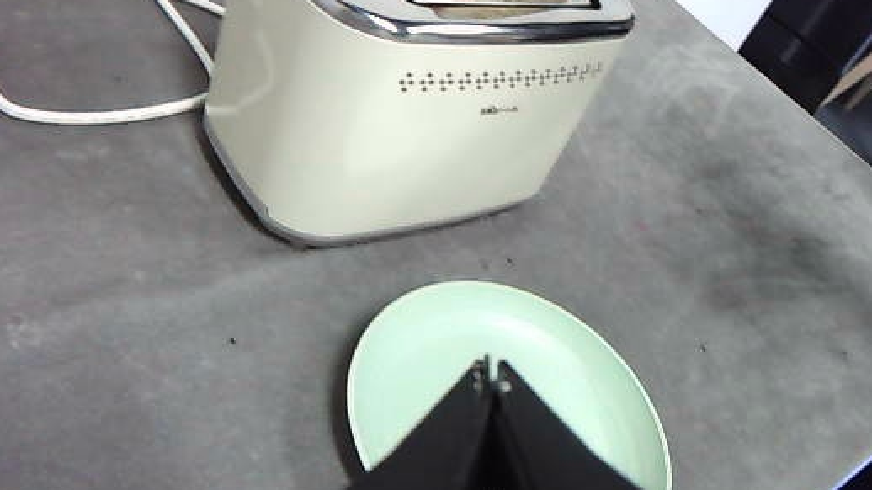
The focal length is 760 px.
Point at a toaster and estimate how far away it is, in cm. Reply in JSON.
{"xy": [374, 108], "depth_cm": 41.9}
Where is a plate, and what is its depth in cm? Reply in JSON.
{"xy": [413, 352], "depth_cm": 46.3}
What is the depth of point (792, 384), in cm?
59.5
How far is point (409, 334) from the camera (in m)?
0.47
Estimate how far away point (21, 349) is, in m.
0.38
